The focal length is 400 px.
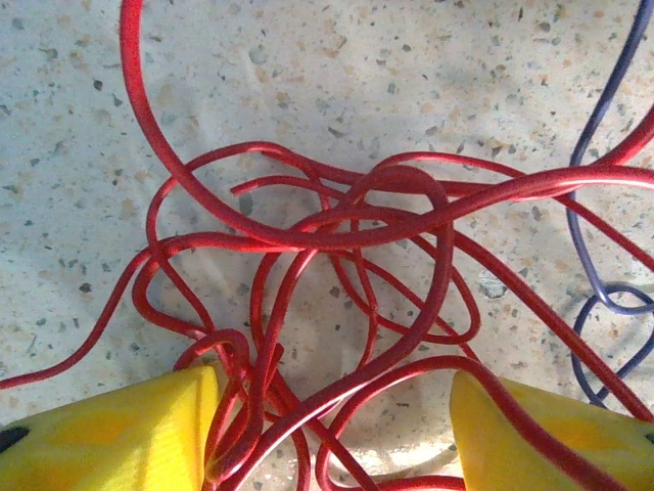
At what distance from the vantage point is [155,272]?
9.1 centimetres

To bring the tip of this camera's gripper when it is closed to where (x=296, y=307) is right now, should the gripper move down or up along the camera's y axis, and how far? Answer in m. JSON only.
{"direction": "up", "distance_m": 0.019}

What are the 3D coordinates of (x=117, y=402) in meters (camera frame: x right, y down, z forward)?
(-0.039, 0.029, 0.073)

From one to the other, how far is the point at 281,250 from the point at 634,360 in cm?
9.6

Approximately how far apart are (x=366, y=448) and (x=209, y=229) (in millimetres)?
66

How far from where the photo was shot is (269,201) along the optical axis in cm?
9.3

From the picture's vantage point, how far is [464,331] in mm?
99

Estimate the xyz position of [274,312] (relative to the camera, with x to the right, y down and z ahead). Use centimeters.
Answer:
(-1.1, 1.4, 8.6)

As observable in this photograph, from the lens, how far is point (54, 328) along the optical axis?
0.09 meters

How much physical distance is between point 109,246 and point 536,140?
0.344 feet

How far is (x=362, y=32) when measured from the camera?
0.09 meters

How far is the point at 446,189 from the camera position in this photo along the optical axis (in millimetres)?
89

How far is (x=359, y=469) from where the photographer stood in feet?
0.29

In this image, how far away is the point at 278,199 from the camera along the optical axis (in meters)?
0.09

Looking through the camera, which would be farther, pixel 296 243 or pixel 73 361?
pixel 73 361

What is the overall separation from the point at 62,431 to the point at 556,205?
0.374ft

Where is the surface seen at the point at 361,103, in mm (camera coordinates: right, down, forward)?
(8, -33, 93)

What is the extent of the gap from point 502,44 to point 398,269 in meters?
0.06

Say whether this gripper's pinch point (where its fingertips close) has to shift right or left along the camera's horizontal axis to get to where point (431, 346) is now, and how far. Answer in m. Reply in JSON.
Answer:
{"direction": "right", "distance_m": 0.025}

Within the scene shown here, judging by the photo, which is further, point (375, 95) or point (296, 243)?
point (375, 95)

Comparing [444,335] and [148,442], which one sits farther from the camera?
[444,335]

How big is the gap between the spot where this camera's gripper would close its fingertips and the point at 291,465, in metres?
0.02

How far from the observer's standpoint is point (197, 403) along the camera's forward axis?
82mm

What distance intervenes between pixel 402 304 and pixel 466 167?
0.04 m

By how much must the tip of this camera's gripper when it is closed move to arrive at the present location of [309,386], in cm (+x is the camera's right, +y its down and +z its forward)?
(-0.6, 0.0, 0.4)
